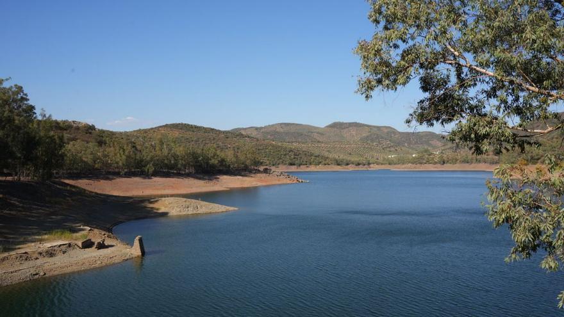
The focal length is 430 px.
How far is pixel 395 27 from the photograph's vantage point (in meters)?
12.2

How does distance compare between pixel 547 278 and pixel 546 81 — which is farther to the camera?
pixel 547 278

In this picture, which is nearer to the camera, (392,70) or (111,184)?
(392,70)

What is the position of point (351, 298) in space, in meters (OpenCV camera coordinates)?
(3.09, 6.22, 19.25)

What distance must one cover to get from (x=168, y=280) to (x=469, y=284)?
1501cm

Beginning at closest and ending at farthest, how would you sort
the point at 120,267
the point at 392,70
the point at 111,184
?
the point at 392,70
the point at 120,267
the point at 111,184

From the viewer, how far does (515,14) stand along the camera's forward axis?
10867 mm

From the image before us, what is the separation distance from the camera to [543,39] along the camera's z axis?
9.77 metres

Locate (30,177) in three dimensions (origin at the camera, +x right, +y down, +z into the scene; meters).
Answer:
(-27.45, 2.03, 47.22)

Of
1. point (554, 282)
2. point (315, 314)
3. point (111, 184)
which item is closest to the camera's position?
point (315, 314)

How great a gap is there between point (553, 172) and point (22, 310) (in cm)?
1982

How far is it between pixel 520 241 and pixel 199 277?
17027mm

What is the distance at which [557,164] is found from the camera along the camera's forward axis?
9.97 m

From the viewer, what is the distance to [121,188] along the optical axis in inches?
2591

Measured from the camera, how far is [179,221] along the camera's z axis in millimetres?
42219

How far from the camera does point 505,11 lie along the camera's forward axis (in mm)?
10773

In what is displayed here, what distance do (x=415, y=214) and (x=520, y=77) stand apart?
121 feet

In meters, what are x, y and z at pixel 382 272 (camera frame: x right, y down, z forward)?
(5.39, 6.13, 23.23)

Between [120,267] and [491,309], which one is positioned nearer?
[491,309]

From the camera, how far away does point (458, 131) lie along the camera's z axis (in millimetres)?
11211

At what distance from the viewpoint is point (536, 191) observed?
1019 cm

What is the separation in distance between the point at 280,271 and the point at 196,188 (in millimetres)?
57400

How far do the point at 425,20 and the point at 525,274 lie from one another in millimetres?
16565
